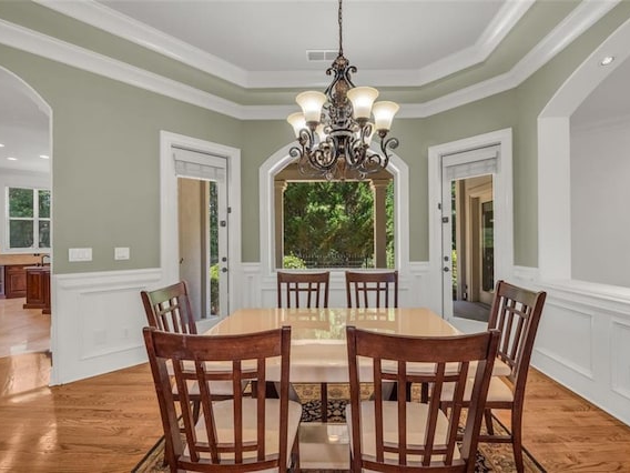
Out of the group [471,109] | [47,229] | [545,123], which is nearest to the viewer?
[545,123]

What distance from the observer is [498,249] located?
3.74 m

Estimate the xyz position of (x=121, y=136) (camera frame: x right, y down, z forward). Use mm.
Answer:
(-1827, -948, 3495)

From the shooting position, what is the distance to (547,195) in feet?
10.4

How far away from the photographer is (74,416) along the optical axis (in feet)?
8.35

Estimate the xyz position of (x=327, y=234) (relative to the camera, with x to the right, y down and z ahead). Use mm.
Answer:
(242, -31, 6832)

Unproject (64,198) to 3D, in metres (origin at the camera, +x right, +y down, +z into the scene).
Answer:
(-2.13, -0.33, 3.17)

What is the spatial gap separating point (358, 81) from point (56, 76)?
9.00ft

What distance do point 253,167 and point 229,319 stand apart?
2.53 m

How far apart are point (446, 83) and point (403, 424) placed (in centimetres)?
355

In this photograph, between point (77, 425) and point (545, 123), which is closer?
point (77, 425)

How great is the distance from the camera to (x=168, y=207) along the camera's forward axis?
3798mm

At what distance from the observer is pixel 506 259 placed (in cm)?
366

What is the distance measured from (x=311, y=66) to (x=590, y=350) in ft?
11.3

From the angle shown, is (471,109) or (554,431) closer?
(554,431)

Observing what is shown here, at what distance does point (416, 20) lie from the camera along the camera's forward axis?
2.93 meters

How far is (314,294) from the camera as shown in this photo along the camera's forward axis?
4.36 meters

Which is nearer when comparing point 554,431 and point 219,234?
point 554,431

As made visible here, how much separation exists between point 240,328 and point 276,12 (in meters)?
2.40

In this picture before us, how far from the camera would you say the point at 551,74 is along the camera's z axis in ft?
9.88

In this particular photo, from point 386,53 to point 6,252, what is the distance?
358 inches

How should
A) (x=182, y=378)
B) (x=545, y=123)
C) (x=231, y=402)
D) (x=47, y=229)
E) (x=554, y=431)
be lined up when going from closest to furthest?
1. (x=182, y=378)
2. (x=231, y=402)
3. (x=554, y=431)
4. (x=545, y=123)
5. (x=47, y=229)

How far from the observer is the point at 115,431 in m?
2.36
